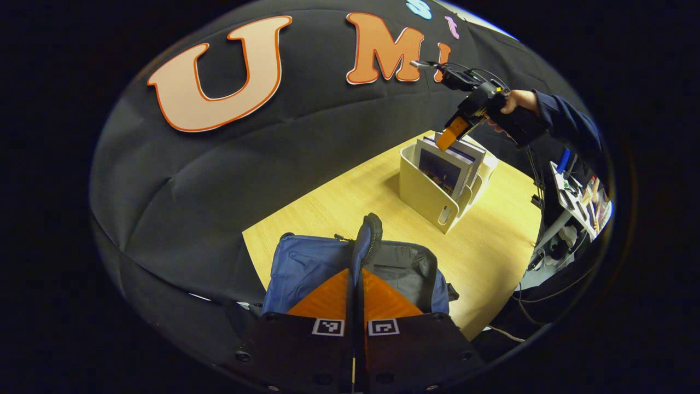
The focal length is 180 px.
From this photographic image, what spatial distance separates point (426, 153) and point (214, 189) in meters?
0.61

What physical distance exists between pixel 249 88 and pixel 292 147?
0.813 ft

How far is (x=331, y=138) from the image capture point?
556 mm

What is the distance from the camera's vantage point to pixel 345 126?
0.55 m

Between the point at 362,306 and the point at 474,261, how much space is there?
51.9 cm

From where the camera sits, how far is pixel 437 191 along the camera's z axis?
435mm

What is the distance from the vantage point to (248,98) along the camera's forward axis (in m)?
0.29

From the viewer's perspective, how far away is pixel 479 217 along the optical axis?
0.51 metres

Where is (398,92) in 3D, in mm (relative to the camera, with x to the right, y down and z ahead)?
(199, -480, 552)

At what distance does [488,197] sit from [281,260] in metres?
0.79

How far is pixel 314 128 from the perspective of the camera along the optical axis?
0.48m

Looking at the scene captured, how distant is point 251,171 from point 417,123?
82.1cm

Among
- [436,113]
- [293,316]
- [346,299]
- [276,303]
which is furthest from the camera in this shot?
[436,113]

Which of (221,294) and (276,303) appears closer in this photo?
(276,303)

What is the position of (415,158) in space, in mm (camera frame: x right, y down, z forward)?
(207, -144, 497)

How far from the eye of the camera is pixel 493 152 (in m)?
0.95

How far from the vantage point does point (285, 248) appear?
388 mm

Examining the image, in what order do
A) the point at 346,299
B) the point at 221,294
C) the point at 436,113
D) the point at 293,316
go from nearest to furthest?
the point at 293,316 < the point at 346,299 < the point at 221,294 < the point at 436,113

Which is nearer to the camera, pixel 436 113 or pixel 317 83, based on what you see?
pixel 317 83

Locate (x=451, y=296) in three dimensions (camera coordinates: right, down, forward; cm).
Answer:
(27.2, 28.7, 33.3)

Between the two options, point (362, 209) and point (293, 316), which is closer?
point (293, 316)

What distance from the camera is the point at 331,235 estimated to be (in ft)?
1.80

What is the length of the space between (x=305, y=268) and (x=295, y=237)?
90mm
